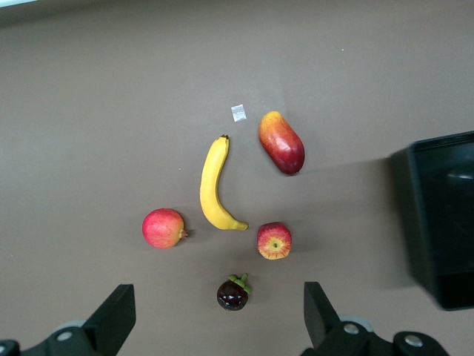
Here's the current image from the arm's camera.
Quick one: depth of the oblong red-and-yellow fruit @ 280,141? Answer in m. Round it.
0.51m.
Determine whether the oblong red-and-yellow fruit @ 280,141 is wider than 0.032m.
Yes.
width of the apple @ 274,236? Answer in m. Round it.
0.06m.
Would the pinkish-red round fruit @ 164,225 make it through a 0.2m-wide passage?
Yes.
